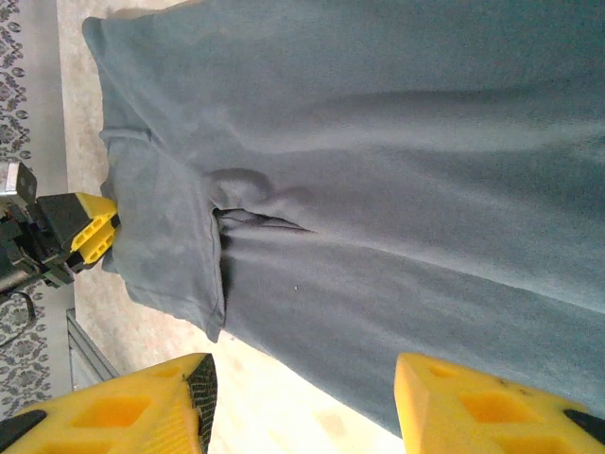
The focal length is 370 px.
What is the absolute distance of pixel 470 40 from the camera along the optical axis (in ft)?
0.496

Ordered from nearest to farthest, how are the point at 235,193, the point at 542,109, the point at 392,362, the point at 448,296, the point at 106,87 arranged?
the point at 542,109 → the point at 448,296 → the point at 392,362 → the point at 235,193 → the point at 106,87

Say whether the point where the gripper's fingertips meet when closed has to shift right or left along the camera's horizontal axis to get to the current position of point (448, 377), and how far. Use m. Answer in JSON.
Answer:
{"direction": "right", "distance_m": 0.029}

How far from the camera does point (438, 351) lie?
178 mm

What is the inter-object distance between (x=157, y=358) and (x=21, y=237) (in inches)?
7.16

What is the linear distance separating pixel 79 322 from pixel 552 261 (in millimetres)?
689

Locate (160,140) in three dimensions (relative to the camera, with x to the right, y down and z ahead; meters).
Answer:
(-0.121, -0.077, 0.315)

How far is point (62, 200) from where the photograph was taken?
0.361 metres

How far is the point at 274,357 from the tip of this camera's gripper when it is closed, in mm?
171

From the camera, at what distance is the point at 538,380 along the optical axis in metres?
0.149

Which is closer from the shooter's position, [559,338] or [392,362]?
[559,338]

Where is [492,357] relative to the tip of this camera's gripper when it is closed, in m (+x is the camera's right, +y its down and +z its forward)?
(0.082, 0.020, 0.067)

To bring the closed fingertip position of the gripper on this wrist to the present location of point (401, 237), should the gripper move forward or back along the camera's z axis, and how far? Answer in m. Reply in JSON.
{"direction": "forward", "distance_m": 0.091}

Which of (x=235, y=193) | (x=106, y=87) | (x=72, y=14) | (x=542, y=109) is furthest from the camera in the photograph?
(x=72, y=14)

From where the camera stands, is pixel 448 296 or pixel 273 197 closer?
pixel 448 296

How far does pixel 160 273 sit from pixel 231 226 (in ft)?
0.400

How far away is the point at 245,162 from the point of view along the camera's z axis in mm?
258

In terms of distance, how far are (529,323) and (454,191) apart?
62mm

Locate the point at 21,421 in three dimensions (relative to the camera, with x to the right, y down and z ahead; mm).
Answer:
(-47, 32, 62)

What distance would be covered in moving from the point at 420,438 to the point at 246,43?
0.812ft

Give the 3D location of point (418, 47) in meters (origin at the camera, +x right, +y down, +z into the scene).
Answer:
(0.052, -0.083, 0.167)

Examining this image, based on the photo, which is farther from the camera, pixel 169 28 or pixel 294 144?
pixel 169 28

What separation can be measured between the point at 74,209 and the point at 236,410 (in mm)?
246

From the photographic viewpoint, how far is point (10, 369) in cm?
61.9

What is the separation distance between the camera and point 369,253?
199 mm

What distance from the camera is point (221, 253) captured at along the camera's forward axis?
0.291 m

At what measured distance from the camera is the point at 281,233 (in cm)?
24.3
